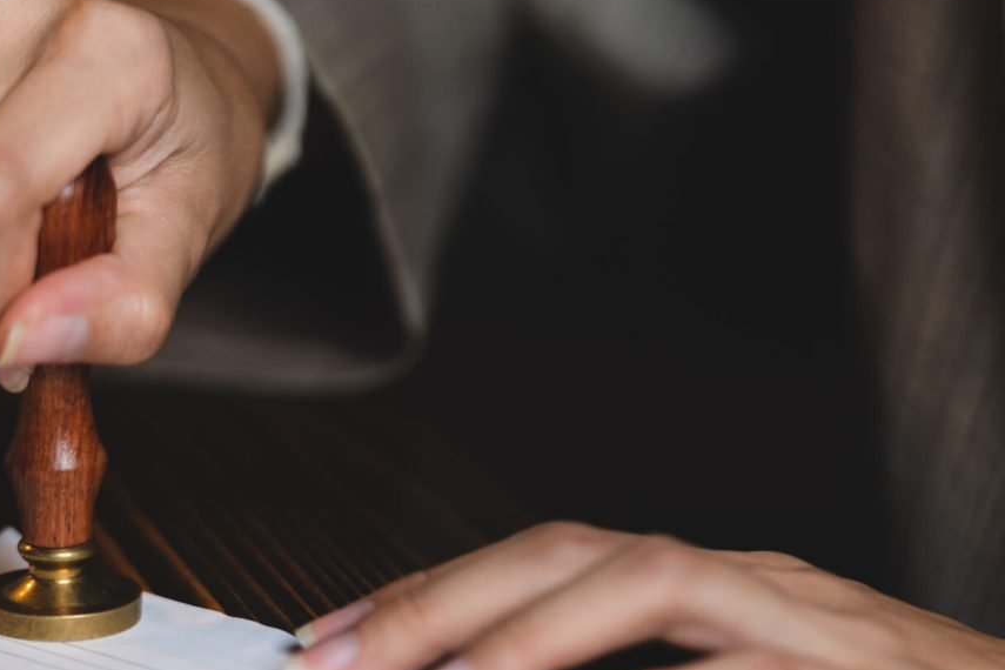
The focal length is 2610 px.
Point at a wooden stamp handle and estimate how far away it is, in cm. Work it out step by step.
Pixel: (62, 390)
Endpoints: (48, 545), (96, 159)
Span in the image = sqrt((96 - 48)**2 + (545 - 159)**2) = 389 px
Actual span ~ 7.3 cm
Depth = focal length * actual span / span in the image = 2610 * 7.3 / 389 = 49.0 cm
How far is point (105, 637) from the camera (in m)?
0.486
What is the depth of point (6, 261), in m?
0.474
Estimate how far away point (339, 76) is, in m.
0.731
